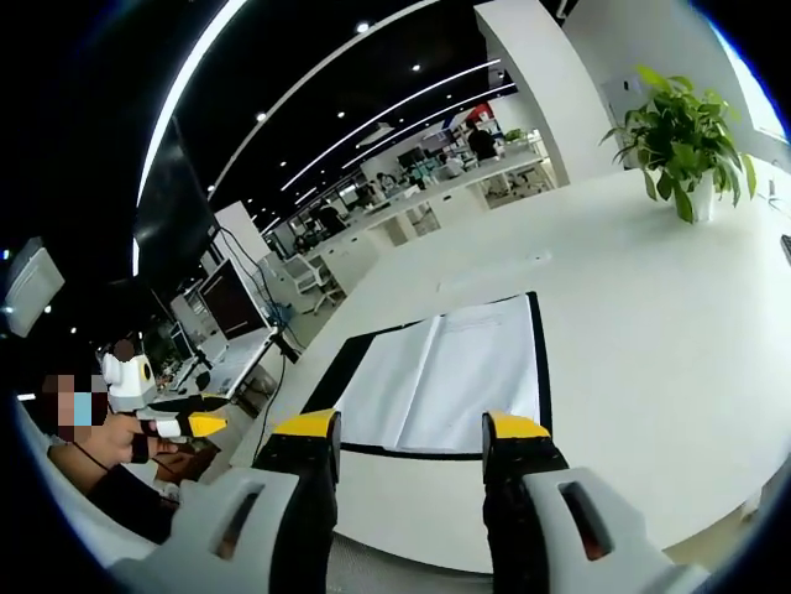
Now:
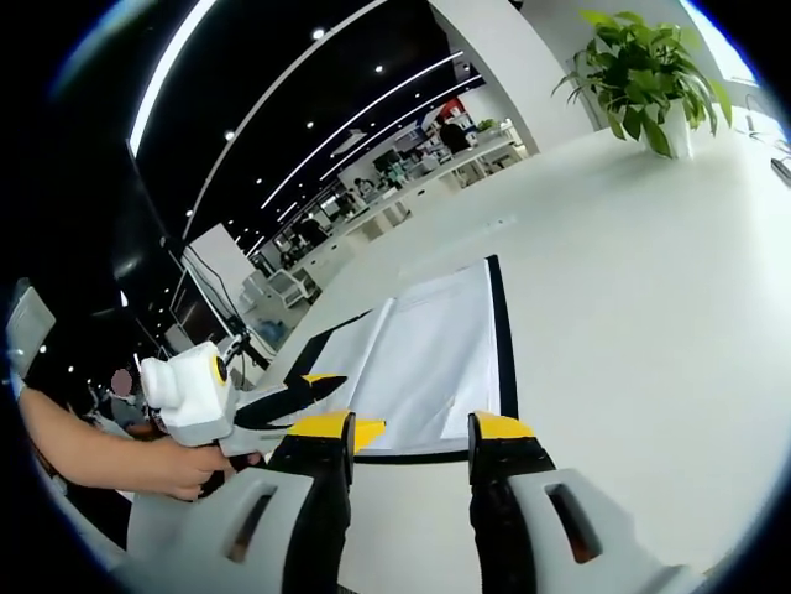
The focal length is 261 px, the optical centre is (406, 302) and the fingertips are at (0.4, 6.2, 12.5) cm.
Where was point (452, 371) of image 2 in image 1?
[505, 390]
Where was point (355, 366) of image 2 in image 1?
[409, 376]
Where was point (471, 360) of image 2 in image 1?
[520, 383]
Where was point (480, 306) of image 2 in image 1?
[524, 337]
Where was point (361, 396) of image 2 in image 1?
[421, 404]
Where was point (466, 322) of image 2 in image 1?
[514, 349]
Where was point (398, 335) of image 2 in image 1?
[451, 353]
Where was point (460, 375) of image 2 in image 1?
[511, 394]
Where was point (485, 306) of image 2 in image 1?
[528, 337]
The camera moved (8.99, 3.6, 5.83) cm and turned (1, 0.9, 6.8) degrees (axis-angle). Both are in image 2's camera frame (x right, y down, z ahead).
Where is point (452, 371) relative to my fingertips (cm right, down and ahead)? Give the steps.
Same point in image 1: (505, 390)
Lens distortion: too large to triangulate
Depth ≈ 25.0 cm
Right of the camera ≈ 4.6 cm
Down from the camera ≈ 6.9 cm
Offset = (right, down, depth) − fingertips = (4.6, 6.9, 25.0) − (0.4, 6.2, 12.5) = (4.2, 0.7, 12.5) cm
Between the fingers? no
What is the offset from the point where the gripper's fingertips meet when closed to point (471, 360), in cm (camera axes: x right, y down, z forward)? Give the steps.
Same point in image 1: (520, 383)
Lens distortion: too large to triangulate
Depth ≈ 24.6 cm
Right of the camera ≈ 6.4 cm
Down from the camera ≈ 5.7 cm
Offset = (right, down, depth) − fingertips = (6.4, 5.7, 24.6) − (0.4, 6.2, 12.5) = (6.0, -0.5, 12.1) cm
Between the fingers? no
